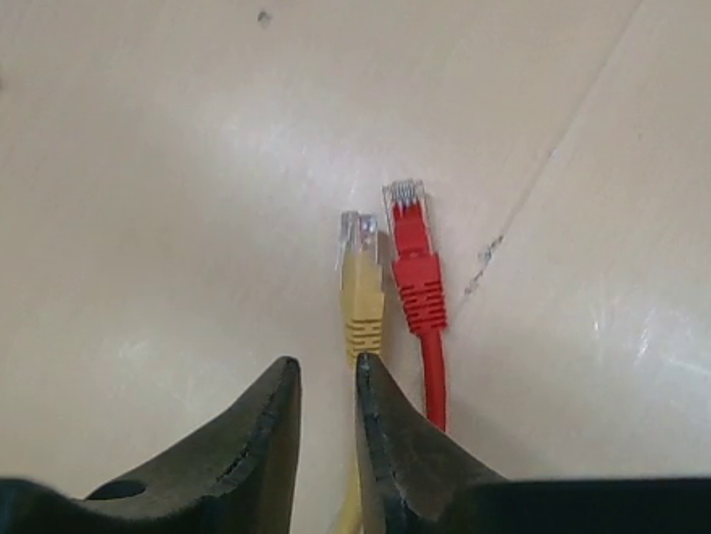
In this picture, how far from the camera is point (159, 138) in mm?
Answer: 208
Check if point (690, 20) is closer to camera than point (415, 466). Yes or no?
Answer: no
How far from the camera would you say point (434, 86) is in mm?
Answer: 195
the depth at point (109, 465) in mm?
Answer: 201
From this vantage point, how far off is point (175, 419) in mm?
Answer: 199
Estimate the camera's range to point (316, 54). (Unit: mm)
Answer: 202
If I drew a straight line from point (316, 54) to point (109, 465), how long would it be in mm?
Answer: 146
